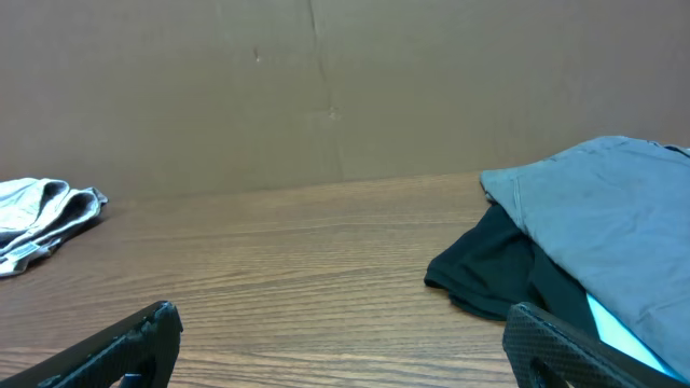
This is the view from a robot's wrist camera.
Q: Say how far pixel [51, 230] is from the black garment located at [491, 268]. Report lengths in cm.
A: 68.2cm
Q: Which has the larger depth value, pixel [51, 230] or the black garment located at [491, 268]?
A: pixel [51, 230]
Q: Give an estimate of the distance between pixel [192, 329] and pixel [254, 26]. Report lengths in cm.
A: 43.4cm
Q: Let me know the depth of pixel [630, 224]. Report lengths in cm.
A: 35.1cm
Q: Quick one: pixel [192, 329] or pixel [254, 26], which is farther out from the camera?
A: pixel [254, 26]
